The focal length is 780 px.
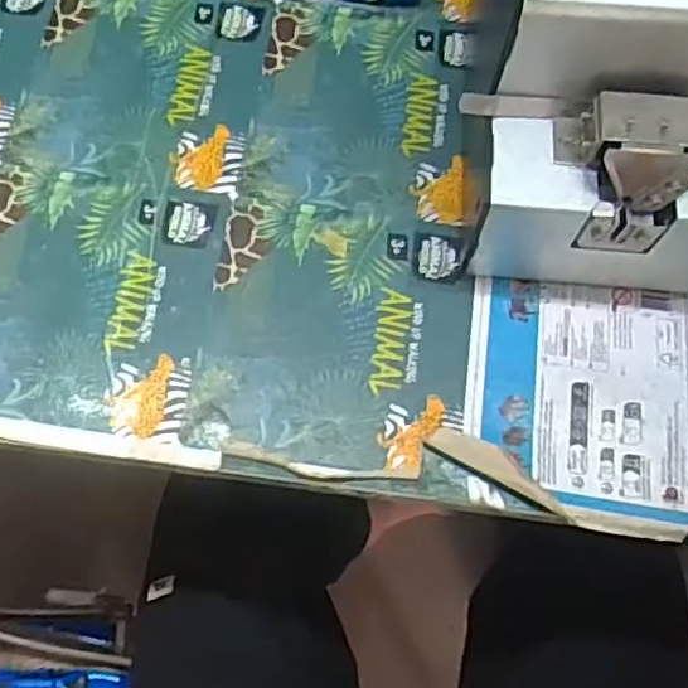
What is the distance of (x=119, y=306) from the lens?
1.372 feet

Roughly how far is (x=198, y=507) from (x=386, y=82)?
1.582ft

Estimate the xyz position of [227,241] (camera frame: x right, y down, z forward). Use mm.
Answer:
(-65, -58, 433)

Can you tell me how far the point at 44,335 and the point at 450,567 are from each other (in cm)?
78.6

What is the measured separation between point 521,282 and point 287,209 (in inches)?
5.35

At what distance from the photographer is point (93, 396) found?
1.314 feet

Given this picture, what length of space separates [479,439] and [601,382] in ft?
0.236

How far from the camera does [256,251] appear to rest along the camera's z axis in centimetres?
43.1

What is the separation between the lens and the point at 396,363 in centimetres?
41.2

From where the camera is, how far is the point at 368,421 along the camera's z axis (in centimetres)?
40.0

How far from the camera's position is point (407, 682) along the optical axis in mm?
1076

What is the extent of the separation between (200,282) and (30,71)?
183 millimetres

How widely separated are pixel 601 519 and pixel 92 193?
0.322 meters

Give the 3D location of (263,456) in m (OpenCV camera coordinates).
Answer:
(-0.040, 0.055, 0.391)

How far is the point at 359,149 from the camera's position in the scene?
456 millimetres

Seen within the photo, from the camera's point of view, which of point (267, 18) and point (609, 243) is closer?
point (609, 243)

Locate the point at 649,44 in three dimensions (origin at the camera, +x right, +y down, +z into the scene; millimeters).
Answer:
(134, -131, 340)

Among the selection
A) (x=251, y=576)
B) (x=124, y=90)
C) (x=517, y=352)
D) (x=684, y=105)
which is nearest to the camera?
(x=684, y=105)

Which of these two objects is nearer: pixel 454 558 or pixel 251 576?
pixel 251 576

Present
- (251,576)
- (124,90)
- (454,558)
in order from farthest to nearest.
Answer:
1. (454,558)
2. (251,576)
3. (124,90)

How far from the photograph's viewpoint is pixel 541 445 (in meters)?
0.398

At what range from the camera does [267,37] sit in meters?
0.482

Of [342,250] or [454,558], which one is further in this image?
[454,558]
